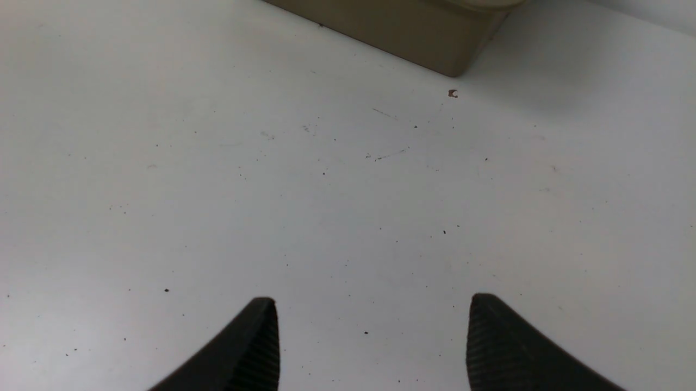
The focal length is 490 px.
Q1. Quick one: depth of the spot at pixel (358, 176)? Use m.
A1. 0.354 meters.

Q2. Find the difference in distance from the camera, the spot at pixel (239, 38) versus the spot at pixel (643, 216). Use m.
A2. 0.088 meters.

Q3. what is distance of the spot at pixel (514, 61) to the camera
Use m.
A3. 0.441 meters.

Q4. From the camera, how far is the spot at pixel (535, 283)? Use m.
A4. 0.312 meters.

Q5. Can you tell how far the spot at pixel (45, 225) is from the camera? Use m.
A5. 0.315 meters.

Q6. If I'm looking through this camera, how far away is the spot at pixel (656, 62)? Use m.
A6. 0.453 meters.

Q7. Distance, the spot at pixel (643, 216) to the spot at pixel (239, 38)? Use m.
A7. 0.354 meters.

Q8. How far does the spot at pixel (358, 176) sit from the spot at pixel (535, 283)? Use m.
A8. 0.138 meters.

